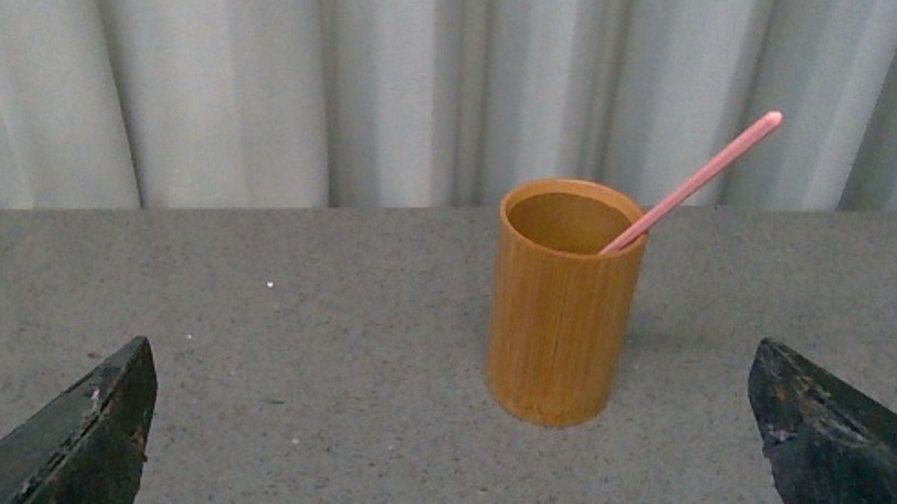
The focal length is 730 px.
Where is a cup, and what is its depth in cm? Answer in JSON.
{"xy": [563, 299], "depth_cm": 38.6}
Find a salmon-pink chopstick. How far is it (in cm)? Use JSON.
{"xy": [772, 120], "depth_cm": 32.5}
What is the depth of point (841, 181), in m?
0.64
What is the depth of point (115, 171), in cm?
63.5
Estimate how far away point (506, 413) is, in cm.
44.6
